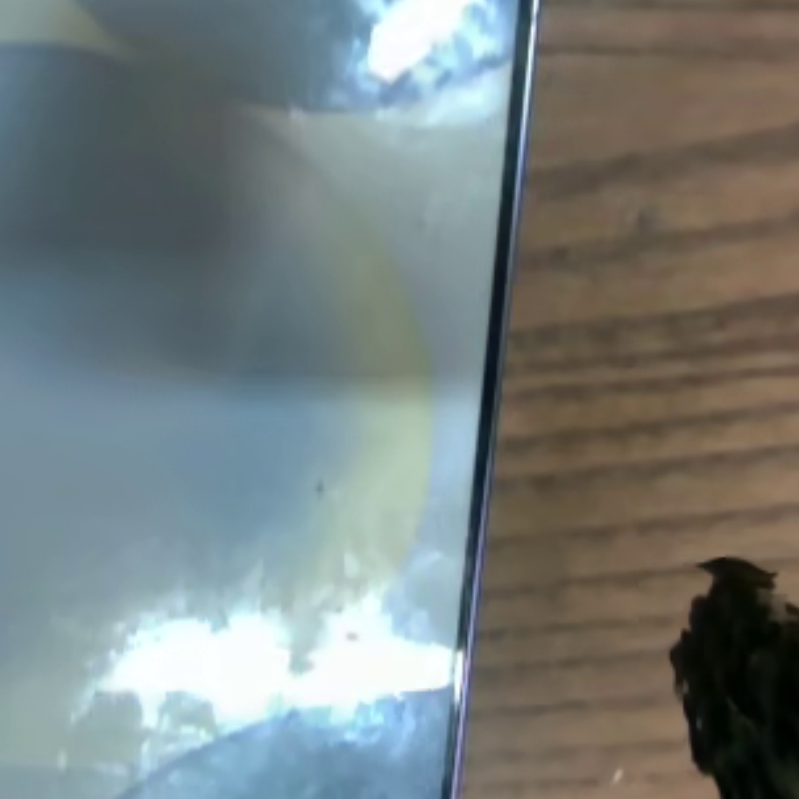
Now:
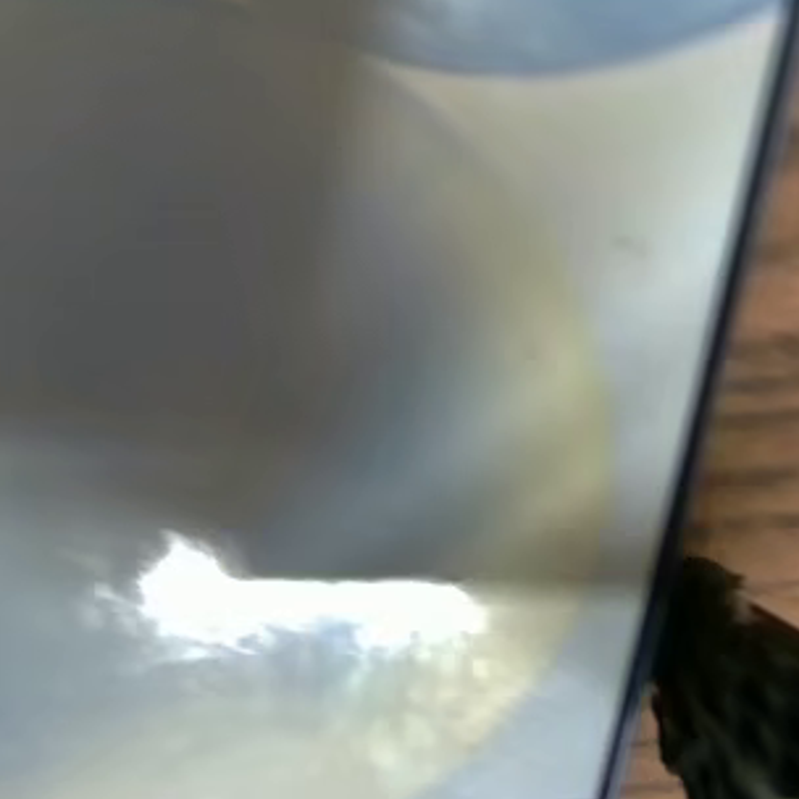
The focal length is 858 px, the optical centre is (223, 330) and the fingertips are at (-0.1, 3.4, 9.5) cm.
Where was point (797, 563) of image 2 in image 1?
[549, 518]
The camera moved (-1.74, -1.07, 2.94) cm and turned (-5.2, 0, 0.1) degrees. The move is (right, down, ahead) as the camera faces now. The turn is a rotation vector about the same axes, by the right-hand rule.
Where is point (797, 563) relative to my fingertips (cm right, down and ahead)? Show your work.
Same point in image 1: (549, 518)
Lens distortion: small
Corrected for the turn = (549, 518) rotated by (5.2, 0, -0.1) degrees = (544, 437)
Parallax in x = 544 - 797 = -253 px
Pixels from centre = 544 - 223 = 321 px
Depth = (focal length · move right - pixels from centre · move ahead) / parallax = (858 · (-1.74) - 321 · 2.94) / (-253) = (-1492.92 - 943.74) / (-253) = -2436.66 / (-253) = 9.6 cm
Right of the camera = (x - centre x) · depth / focal length = (797 - 223) · 9.6 / 858 = 6.4 cm
Down from the camera = (y - centre y) · depth / focal length = (563 - 330) · 9.6 / 858 = 2.6 cm
From the fingertips = (right, down, depth) - fingertips = (6.4, 2.6, 9.6) - (-0.1, 3.4, 9.5) = (6.5, -0.8, 0.1) cm
Would closing now pinch that exact spot? no
